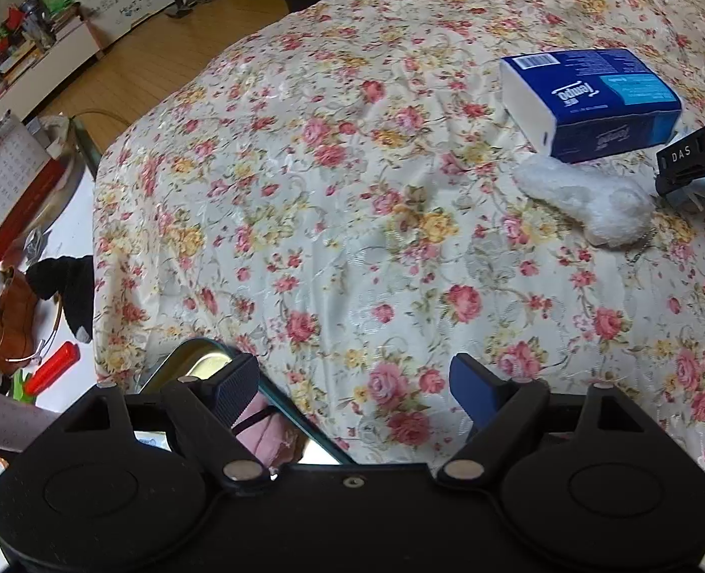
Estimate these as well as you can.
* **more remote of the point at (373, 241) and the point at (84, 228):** the point at (84, 228)
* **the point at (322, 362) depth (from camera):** 25 cm
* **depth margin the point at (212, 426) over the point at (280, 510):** 2 cm
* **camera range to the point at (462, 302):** 23 cm
